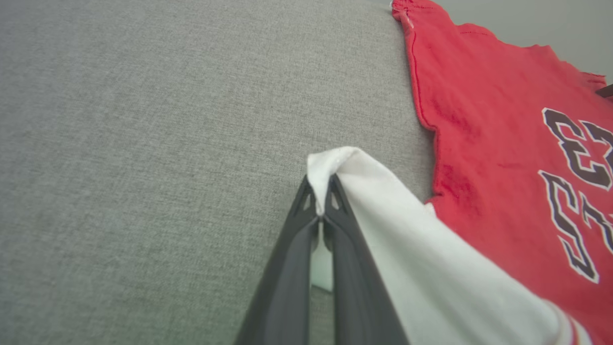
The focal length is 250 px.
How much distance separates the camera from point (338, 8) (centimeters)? 24.6cm.
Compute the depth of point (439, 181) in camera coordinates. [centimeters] 14.0cm.
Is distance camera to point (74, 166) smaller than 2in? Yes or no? No.
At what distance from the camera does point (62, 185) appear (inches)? 4.5in.
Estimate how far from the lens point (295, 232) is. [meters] 0.074m.
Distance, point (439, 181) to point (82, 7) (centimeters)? 30.0cm.
